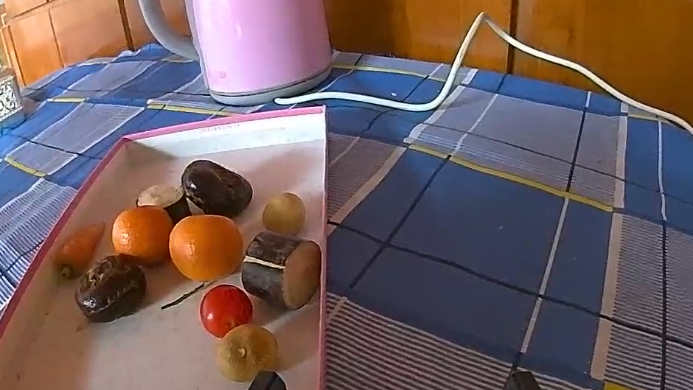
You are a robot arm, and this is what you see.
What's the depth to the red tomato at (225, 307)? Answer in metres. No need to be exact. 0.20 metres
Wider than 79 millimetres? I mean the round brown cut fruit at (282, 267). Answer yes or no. no
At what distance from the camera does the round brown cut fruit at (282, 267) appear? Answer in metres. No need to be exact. 0.20 metres
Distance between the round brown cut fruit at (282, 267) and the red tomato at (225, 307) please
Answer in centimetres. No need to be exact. 3 centimetres
